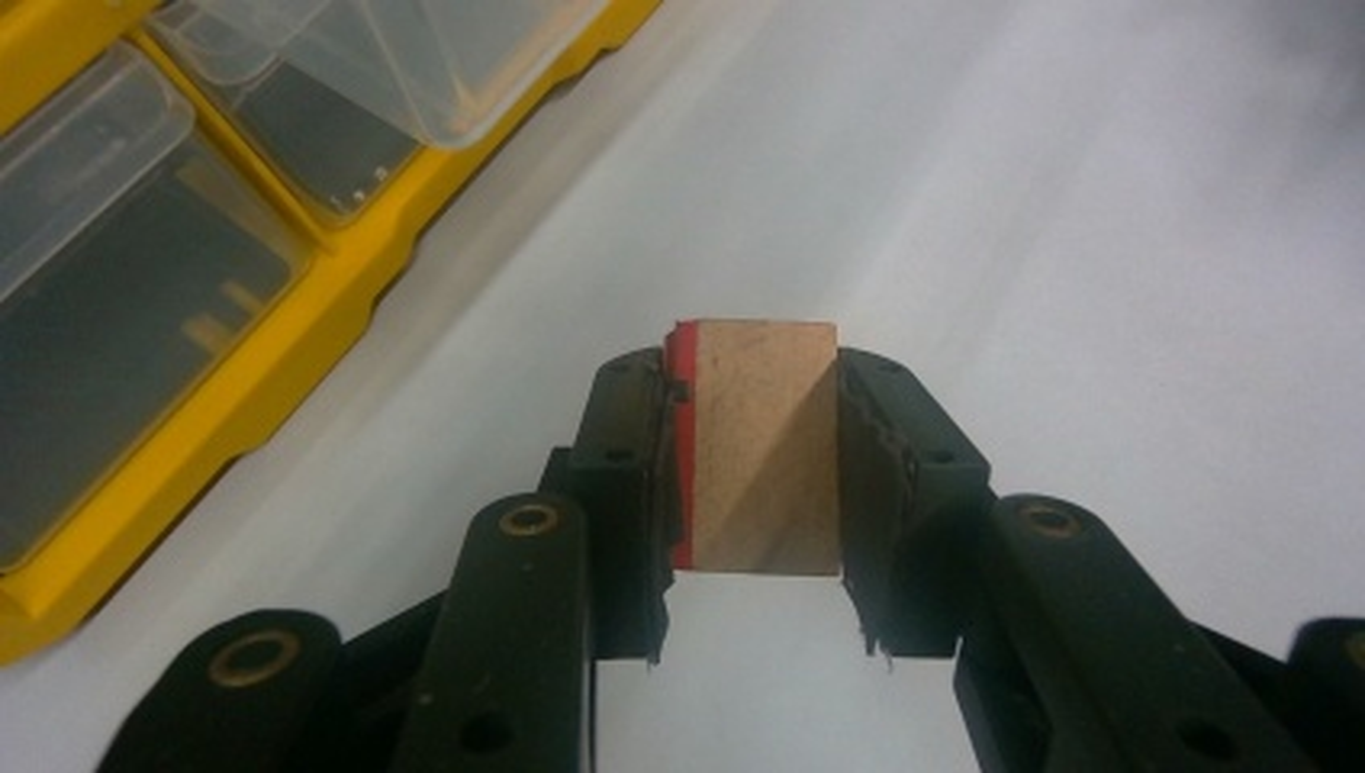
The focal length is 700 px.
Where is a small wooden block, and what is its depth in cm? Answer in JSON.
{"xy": [764, 391], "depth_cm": 8.8}
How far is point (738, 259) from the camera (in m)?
0.24
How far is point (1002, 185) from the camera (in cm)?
24.6
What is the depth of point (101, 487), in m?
0.19
